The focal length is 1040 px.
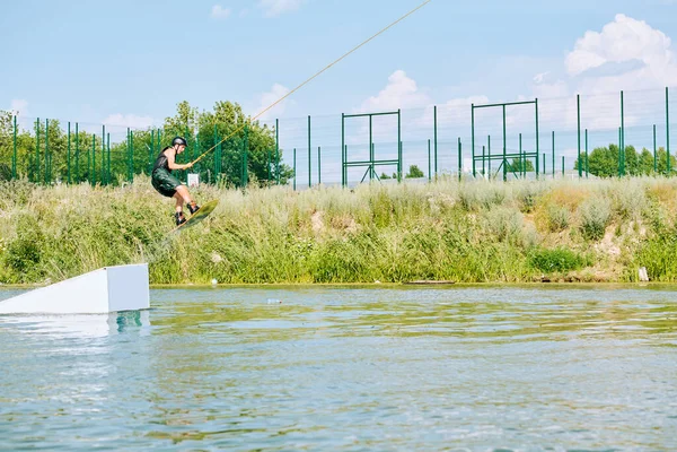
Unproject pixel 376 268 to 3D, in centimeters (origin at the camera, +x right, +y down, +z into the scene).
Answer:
(98, 109, 2686)

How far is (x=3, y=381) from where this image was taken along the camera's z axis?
30.5 ft

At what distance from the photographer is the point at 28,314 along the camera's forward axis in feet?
57.1

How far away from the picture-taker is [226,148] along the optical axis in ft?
167

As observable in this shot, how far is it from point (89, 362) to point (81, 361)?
0.17 m

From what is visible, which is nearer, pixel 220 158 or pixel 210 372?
pixel 210 372

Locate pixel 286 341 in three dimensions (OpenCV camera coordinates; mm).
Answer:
(-619, 1365, 12289)

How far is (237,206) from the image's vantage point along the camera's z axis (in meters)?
31.1

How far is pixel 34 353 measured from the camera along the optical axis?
37.4ft

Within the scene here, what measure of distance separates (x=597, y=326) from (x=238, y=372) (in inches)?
240

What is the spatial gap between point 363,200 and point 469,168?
512 inches

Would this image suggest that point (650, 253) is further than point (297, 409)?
Yes

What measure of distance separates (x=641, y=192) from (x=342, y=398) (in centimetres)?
2302

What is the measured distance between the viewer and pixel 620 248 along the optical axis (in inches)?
1093

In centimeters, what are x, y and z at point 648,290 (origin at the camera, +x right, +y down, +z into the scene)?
(643, 135, 2162)

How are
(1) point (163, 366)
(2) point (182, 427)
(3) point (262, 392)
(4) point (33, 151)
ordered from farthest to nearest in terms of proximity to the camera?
(4) point (33, 151) > (1) point (163, 366) > (3) point (262, 392) > (2) point (182, 427)

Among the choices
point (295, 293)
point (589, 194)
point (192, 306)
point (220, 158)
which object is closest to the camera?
point (192, 306)

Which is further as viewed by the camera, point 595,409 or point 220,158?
point 220,158

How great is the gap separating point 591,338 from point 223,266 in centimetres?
1720

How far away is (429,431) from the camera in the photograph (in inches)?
269

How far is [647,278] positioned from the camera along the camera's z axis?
2564cm

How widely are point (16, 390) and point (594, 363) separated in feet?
17.5

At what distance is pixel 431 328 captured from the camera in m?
13.9
